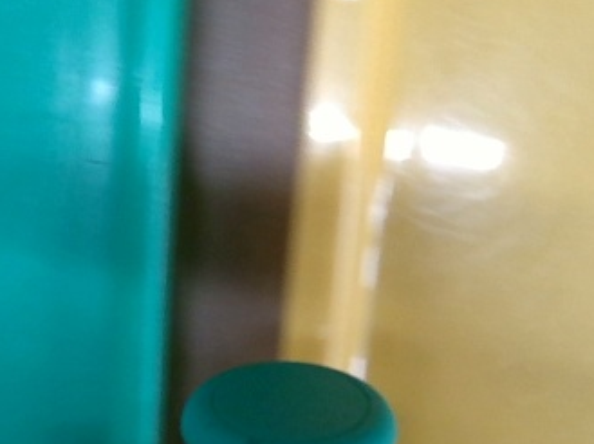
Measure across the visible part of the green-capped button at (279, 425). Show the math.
Actual size: about 3.9 cm
Edge pixels: (183, 425), (394, 425)
Apparent size = 394 - 183 = 211 px
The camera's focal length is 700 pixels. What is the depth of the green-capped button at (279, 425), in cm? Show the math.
Depth = focal length * actual size / apparent size = 700 * 3.9 / 211 = 12.9 cm
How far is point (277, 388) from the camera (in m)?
0.14
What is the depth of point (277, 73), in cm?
20.2
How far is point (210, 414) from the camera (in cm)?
12.9
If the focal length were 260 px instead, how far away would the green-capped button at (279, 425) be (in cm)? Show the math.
Depth = focal length * actual size / apparent size = 260 * 3.9 / 211 = 4.8 cm
